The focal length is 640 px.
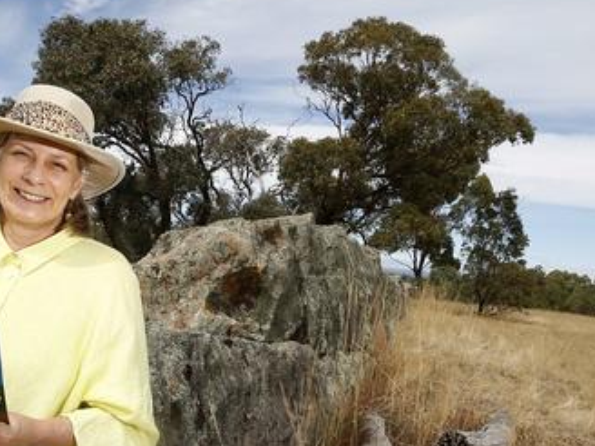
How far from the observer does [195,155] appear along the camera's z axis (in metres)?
20.8

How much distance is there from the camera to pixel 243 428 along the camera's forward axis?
2.73 metres

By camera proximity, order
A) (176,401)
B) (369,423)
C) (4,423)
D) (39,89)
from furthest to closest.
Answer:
1. (369,423)
2. (176,401)
3. (39,89)
4. (4,423)

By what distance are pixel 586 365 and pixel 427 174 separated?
9442mm

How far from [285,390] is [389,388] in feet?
5.69

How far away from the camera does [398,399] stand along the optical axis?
15.4ft

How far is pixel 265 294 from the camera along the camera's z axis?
4.46 metres

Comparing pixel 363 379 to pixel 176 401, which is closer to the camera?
pixel 176 401

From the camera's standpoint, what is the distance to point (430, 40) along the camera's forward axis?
67.5ft

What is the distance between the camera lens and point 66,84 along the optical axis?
62.0 ft

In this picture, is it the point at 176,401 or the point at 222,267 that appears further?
the point at 222,267

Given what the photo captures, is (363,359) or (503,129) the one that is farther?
(503,129)

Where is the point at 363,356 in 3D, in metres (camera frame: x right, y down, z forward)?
(0.51, 1.03, 4.96)

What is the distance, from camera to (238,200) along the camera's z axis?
21.3m

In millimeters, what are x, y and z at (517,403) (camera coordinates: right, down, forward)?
(2261, 1864, 6683)

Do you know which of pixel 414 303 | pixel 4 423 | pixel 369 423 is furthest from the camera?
pixel 414 303

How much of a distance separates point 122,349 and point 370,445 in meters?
2.84

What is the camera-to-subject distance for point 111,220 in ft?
68.5

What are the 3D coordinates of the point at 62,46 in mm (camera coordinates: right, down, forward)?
(-7289, -5466, 19756)

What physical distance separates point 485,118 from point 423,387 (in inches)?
640

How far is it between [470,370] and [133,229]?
606 inches

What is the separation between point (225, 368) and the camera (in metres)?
2.70

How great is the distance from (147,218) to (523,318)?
53.5ft
